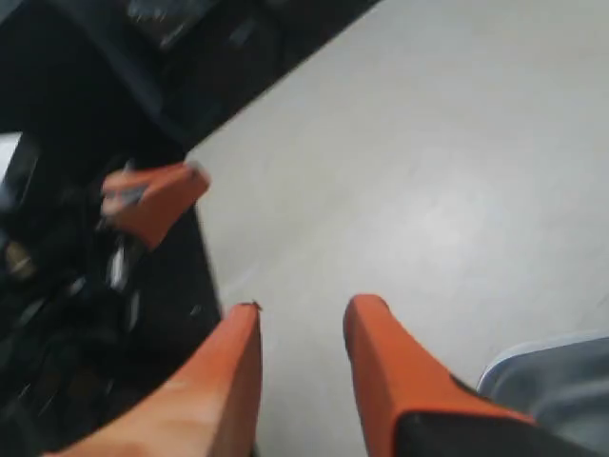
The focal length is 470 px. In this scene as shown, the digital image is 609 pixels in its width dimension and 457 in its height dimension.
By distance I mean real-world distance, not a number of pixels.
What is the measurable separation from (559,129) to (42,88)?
1.162m

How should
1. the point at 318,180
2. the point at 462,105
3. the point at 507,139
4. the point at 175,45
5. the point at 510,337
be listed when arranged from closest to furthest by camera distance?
the point at 510,337, the point at 507,139, the point at 462,105, the point at 318,180, the point at 175,45

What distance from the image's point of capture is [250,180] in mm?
699

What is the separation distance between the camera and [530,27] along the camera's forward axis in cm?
55.4

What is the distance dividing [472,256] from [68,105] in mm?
1124

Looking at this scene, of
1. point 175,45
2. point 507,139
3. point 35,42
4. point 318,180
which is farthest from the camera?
point 175,45

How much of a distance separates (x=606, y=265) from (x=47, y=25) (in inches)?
50.84

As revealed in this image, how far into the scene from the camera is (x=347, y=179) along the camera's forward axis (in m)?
0.571

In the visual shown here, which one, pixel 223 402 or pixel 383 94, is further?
pixel 383 94

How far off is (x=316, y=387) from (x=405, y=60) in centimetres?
45.3

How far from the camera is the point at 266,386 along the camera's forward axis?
0.461 metres

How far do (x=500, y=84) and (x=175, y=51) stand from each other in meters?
1.612

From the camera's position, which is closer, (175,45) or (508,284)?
(508,284)

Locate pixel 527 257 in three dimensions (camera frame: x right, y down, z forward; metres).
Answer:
(0.181, 0.039, 0.381)

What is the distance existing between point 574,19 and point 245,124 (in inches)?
19.73

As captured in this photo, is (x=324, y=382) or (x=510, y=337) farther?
(x=324, y=382)

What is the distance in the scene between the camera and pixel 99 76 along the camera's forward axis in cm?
124.6

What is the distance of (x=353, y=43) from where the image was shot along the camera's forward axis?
0.772 meters

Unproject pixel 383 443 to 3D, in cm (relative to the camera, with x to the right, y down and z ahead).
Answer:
(1.5, 4.2, 8.5)

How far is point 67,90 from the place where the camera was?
47.17 inches

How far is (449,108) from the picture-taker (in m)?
0.545

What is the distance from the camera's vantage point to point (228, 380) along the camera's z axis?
0.081 meters

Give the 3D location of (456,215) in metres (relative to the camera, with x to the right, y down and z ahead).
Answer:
(0.146, 0.006, 0.447)
